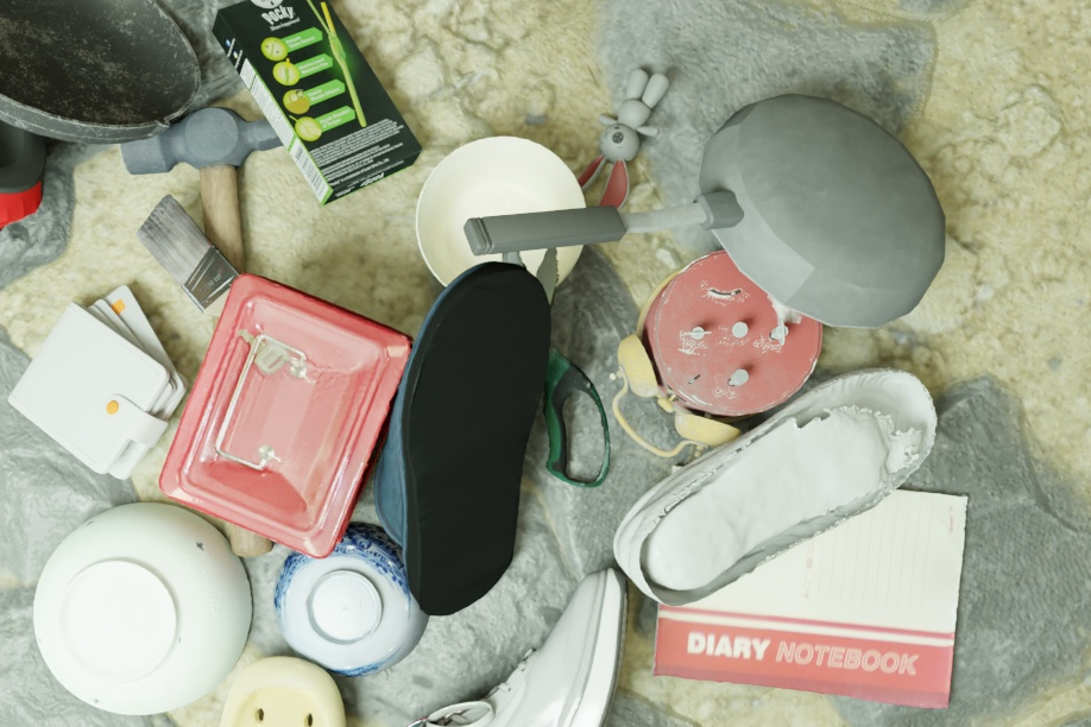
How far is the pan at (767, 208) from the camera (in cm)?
68.2
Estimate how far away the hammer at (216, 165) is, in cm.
78.3
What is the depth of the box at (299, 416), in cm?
72.4
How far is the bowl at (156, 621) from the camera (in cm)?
76.2
